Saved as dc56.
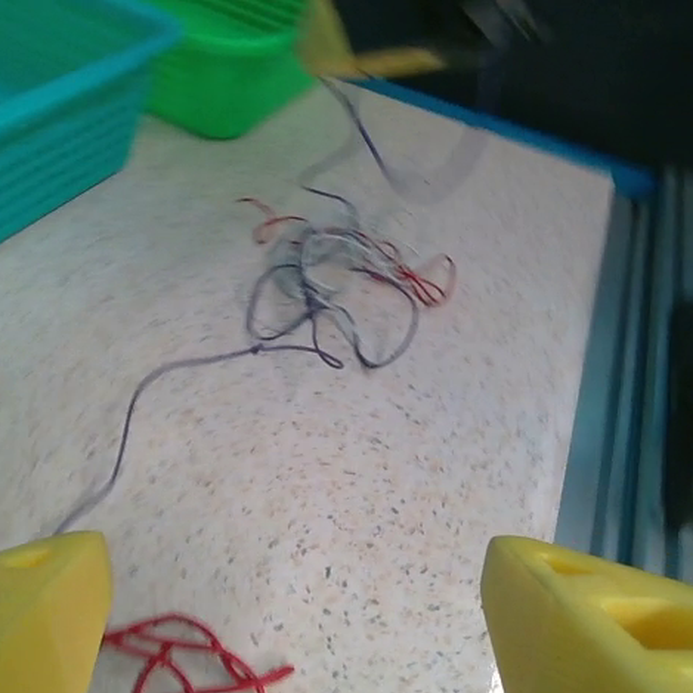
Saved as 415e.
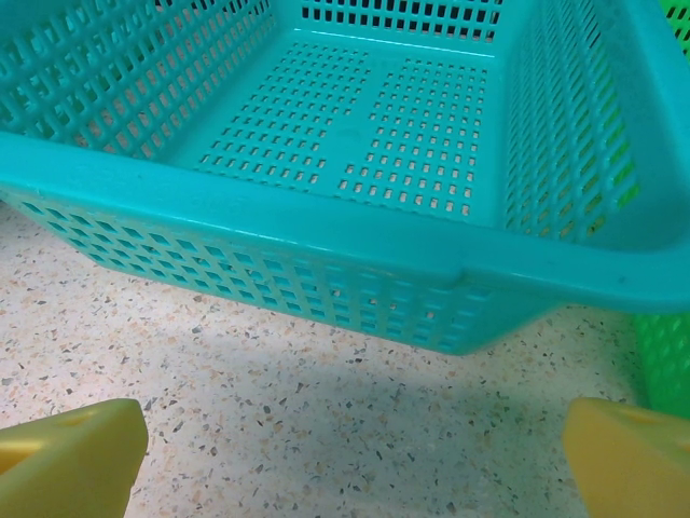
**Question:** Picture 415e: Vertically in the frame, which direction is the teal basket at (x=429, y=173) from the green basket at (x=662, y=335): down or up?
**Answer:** up

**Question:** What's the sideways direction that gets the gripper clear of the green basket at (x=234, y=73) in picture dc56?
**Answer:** right

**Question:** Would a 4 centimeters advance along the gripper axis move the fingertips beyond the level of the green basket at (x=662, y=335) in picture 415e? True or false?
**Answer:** false

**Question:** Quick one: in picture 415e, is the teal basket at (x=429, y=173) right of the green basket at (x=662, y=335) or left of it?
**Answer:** left

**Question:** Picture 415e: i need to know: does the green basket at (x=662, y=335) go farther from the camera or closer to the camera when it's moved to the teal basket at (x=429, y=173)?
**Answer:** farther

